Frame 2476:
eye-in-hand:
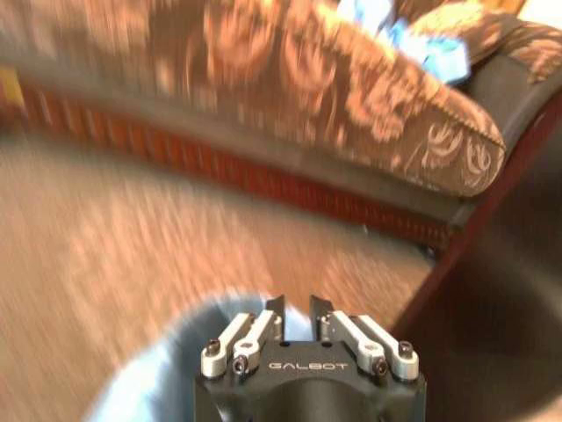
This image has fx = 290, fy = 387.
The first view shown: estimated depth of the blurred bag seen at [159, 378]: 23.8 centimetres
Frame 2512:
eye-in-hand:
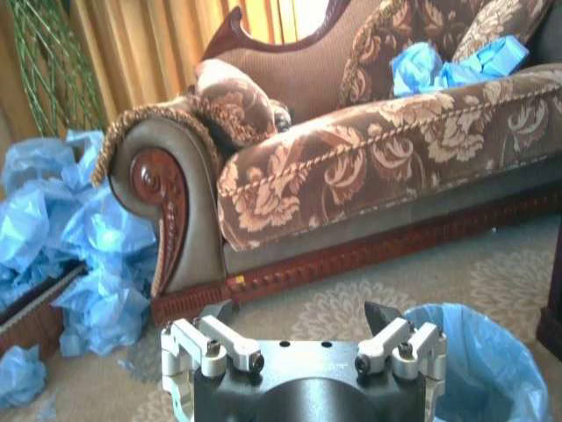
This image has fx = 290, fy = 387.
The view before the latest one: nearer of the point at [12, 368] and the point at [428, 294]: The point at [12, 368]
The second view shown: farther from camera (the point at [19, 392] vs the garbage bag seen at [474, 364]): The point at [19, 392]
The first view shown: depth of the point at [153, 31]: 50.6 centimetres
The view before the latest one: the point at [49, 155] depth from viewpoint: 69.4 centimetres
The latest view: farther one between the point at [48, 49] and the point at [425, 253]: The point at [48, 49]
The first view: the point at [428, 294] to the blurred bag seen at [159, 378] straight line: 54.2 centimetres
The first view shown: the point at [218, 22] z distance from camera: 53.2 centimetres
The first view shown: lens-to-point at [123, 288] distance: 56.6 centimetres
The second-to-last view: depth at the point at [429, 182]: 84.4 centimetres
